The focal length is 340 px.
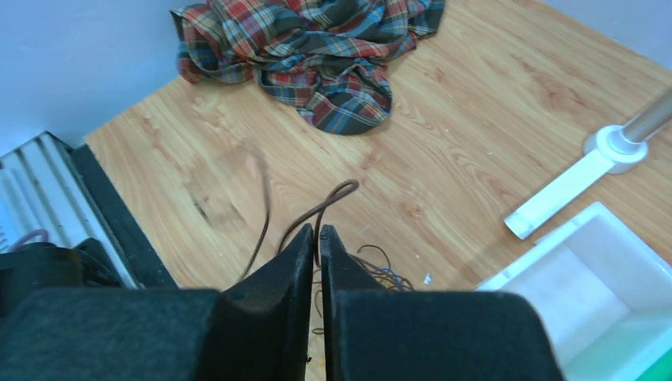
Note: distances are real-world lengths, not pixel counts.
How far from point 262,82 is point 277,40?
0.205 ft

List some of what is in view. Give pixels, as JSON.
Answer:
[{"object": "wad", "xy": [380, 274]}]

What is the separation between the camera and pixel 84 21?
0.450 m

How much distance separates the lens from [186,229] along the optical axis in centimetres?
43.5

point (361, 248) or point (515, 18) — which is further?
point (515, 18)

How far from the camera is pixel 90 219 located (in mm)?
450

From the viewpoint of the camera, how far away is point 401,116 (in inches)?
19.12

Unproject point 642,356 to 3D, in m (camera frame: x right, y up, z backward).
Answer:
(0.254, -0.138, -0.278)

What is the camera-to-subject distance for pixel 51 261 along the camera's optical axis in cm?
28.9

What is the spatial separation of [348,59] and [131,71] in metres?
0.346

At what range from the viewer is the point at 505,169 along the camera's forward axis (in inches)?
17.35

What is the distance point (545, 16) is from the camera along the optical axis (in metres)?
0.548

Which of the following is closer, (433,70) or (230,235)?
(230,235)

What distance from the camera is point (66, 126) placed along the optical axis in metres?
0.525

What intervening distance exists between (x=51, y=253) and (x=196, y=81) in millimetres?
323

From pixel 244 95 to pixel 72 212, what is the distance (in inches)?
11.22

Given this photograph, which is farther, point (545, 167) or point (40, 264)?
point (545, 167)

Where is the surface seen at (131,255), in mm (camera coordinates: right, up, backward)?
(-261, -87, -439)
